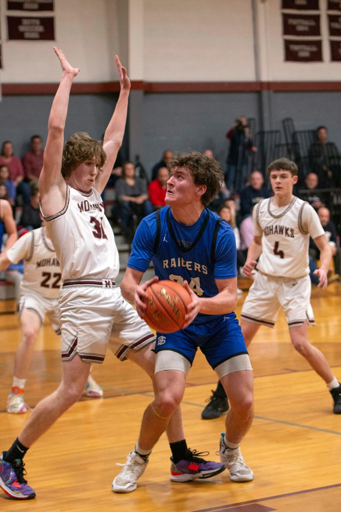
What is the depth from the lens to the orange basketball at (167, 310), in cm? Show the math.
Edge pixels: (167, 280), (167, 333)
Physical span across the line of sight ≈ 26.4 cm
Span in the image = 333 - 280 = 53 px
Focal length ≈ 740 px
Distance from the camera = focal length × physical span / span in the image = 740 × 26.4 / 53 = 368.6 cm
